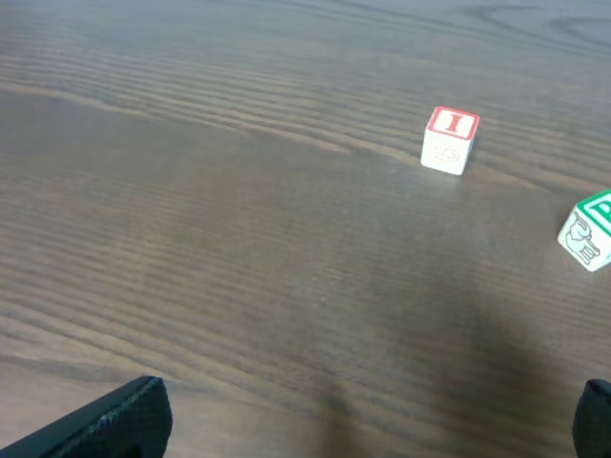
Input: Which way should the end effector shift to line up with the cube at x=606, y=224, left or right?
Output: right
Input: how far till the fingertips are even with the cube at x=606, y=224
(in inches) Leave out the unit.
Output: 5.9
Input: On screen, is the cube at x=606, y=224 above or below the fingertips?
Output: above
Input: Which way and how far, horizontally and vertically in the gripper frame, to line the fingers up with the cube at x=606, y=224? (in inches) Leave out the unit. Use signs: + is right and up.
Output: (5.1, -0.9)
